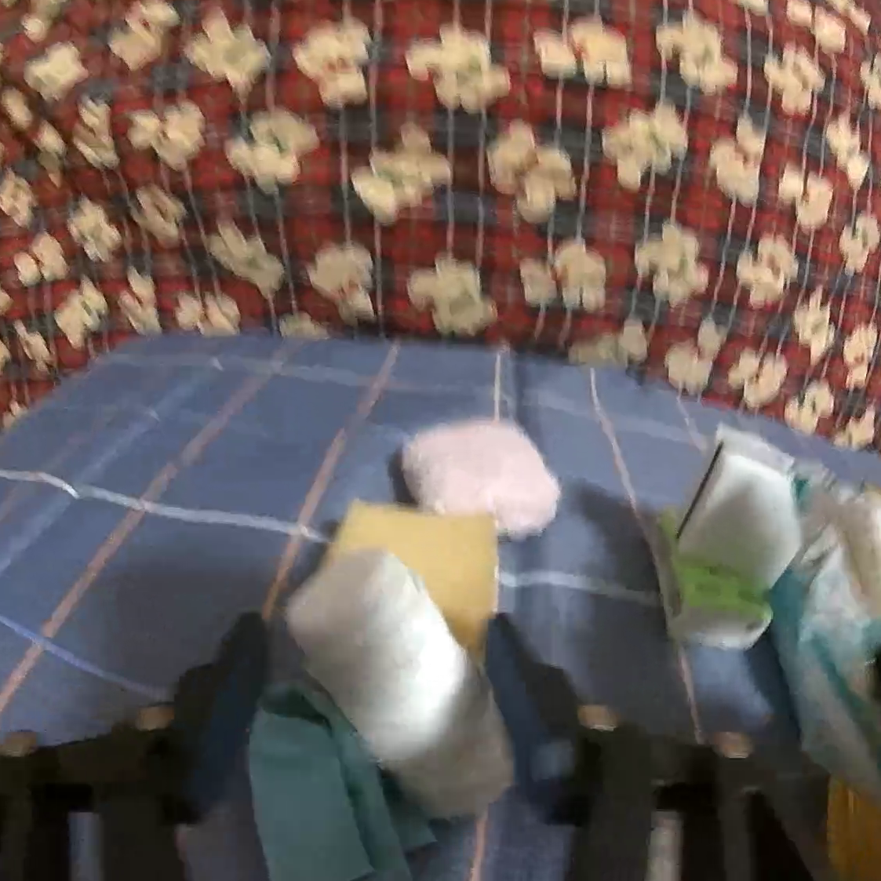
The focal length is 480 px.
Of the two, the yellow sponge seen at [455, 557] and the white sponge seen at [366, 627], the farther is the yellow sponge.
